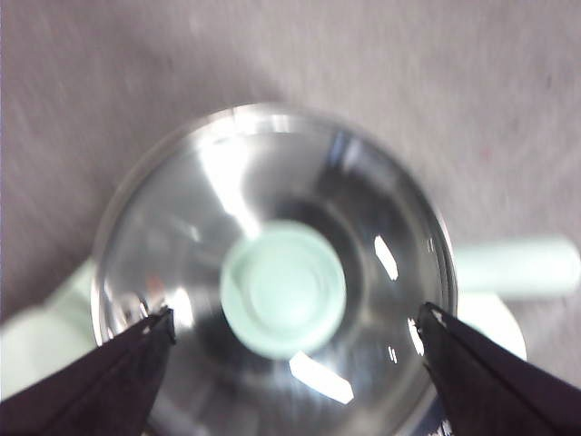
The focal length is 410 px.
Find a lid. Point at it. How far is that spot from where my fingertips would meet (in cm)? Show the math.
Where the fingertips would meet: at (300, 317), depth ≈ 12.3 cm
Lid: at (295, 252), depth ≈ 14.5 cm
Ahead = object depth − fingertip depth = 14.5 − 12.3 = 2.2 cm
Right of the fingertips ≈ -0.2 cm
Down from the fingertips ≈ -1.8 cm
Distance = √(ahead² + right² + down²) = √(2.2² + (-0.2)² + (-1.8)²) = 2.8 cm
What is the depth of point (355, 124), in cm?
34.9
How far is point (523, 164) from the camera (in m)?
0.354
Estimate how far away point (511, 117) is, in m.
0.359
